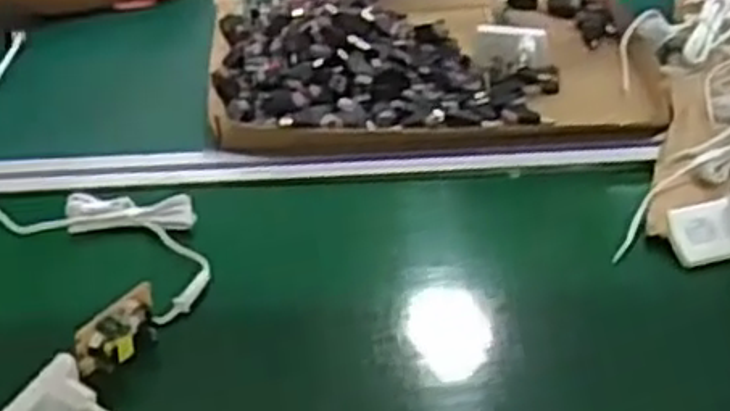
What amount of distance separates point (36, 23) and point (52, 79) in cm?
5.5

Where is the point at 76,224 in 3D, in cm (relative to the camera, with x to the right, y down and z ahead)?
(-19.4, 1.3, 70.9)

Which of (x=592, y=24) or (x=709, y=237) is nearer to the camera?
(x=709, y=237)

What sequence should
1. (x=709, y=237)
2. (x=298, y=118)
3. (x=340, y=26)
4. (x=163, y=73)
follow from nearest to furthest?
(x=709, y=237) < (x=298, y=118) < (x=340, y=26) < (x=163, y=73)

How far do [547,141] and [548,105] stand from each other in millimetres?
57

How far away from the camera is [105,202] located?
0.716m

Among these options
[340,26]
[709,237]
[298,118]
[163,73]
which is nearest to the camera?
[709,237]

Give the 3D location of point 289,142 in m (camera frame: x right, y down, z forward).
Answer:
(-0.057, -0.047, 0.783)

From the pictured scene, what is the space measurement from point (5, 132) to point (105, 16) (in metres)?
0.151

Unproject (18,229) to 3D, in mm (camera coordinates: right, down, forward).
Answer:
(-233, 16, 710)

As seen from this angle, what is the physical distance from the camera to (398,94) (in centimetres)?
83.2

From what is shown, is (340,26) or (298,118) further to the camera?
(340,26)

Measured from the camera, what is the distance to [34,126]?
100.2cm

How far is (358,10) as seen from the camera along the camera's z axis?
2.920 ft

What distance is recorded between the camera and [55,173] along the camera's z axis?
78.8 centimetres

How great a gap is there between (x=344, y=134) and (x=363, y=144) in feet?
0.054

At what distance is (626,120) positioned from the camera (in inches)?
31.36

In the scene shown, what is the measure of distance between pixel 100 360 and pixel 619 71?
50.4cm

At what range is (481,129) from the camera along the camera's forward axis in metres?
0.790

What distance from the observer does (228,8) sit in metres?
0.970

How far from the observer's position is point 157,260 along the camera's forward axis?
2.234 ft

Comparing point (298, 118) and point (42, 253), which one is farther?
point (298, 118)

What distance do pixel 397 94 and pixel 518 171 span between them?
0.126 metres
